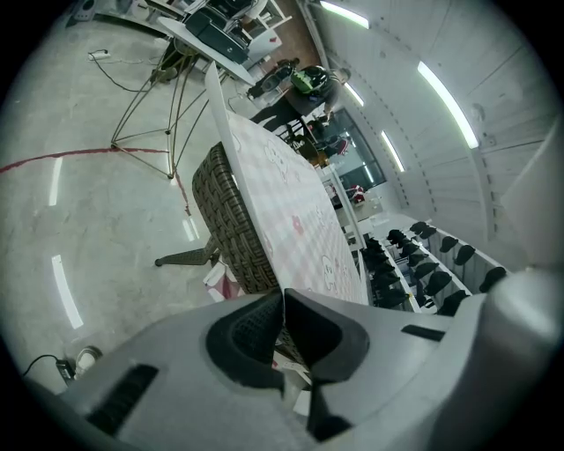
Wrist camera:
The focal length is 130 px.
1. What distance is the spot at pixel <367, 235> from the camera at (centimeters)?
441.3
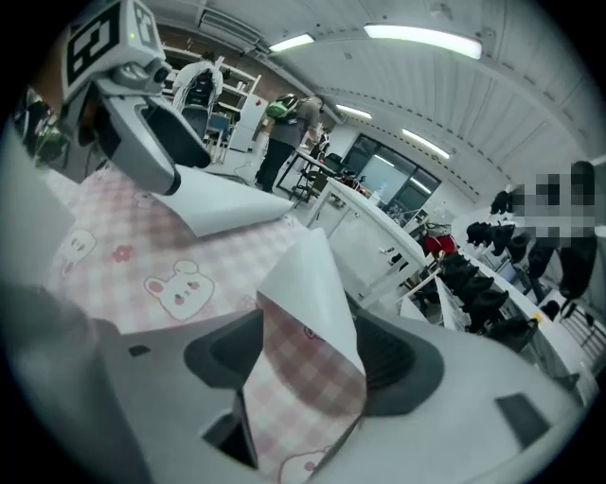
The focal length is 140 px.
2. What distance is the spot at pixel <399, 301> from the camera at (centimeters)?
158.5
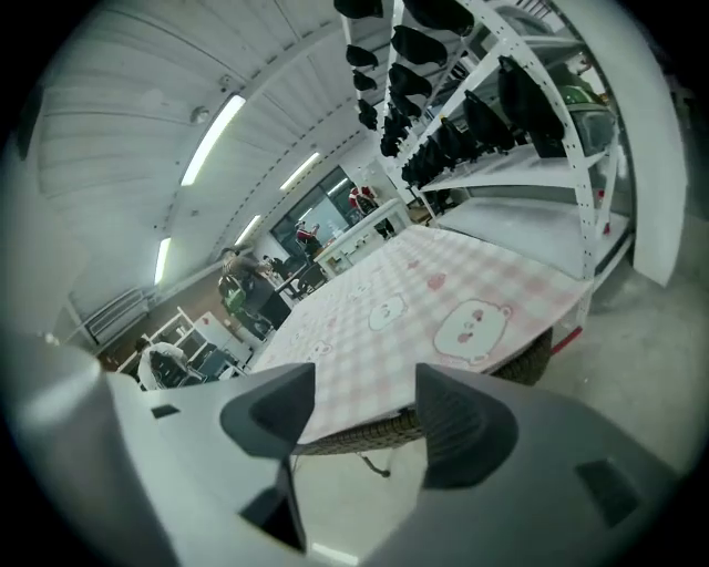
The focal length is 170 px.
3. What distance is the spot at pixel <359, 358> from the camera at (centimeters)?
24.3
